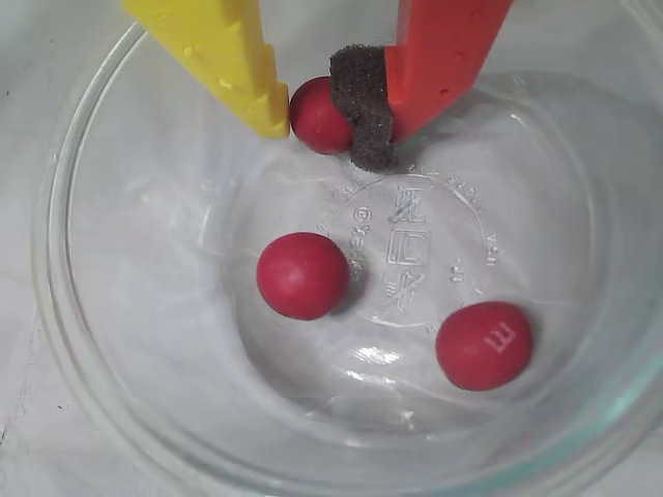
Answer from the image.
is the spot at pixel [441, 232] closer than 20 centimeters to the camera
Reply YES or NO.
YES.

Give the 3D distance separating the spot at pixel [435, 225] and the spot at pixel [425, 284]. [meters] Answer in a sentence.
A string stretched from the spot at pixel [435, 225] to the spot at pixel [425, 284] would measure 0.024 meters.

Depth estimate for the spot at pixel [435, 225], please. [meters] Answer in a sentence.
The distance between the lens and the spot at pixel [435, 225] is 0.104 meters.

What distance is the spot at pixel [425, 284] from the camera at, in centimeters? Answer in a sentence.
In this image, the depth of the spot at pixel [425, 284] is roughly 10.3 centimeters.

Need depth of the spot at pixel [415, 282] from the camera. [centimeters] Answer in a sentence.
In this image, the depth of the spot at pixel [415, 282] is roughly 10.3 centimeters.

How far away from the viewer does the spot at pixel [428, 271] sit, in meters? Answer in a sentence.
In this image, the depth of the spot at pixel [428, 271] is roughly 0.103 meters.

